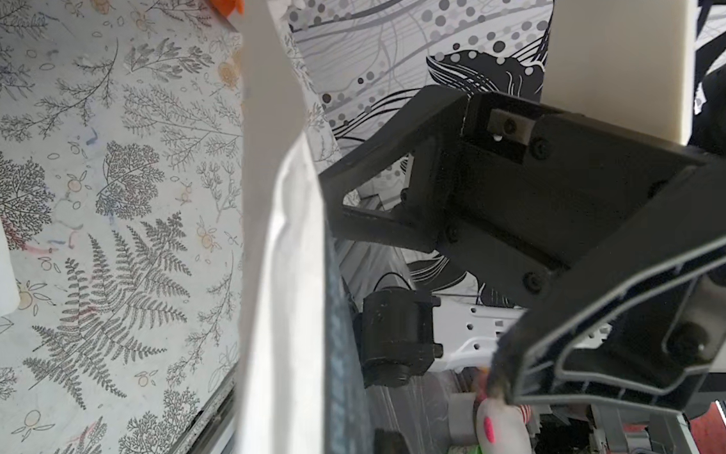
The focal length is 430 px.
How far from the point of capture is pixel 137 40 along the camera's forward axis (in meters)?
0.380

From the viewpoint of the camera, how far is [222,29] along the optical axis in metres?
0.487

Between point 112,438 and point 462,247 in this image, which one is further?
point 112,438

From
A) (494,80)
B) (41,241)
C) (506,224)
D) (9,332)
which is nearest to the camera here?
(506,224)

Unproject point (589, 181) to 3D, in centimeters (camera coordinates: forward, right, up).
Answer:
(14.3, 7.3, 1.4)

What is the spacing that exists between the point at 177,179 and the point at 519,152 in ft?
1.052

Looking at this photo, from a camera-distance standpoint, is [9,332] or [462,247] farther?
[9,332]

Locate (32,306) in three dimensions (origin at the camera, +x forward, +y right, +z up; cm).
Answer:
(27.2, -21.2, -4.7)

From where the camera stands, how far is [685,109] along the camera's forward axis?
0.434 ft

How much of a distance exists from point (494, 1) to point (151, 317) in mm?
559

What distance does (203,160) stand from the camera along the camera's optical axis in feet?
1.396

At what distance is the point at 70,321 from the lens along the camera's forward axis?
291 millimetres

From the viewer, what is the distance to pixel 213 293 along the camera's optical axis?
406 millimetres

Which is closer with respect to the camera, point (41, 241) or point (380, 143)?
point (380, 143)

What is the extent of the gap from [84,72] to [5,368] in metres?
0.207

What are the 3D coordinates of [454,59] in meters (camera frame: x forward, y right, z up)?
(0.640, 0.136, 0.234)

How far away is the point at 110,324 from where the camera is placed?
0.314 meters

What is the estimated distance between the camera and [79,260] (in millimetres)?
302

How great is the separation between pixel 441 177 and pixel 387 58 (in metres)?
0.538

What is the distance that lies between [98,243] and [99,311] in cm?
4.7

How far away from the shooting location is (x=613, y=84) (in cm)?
14.3

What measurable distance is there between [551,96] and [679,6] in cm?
4.6

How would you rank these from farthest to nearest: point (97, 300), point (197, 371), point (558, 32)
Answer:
point (197, 371) → point (97, 300) → point (558, 32)
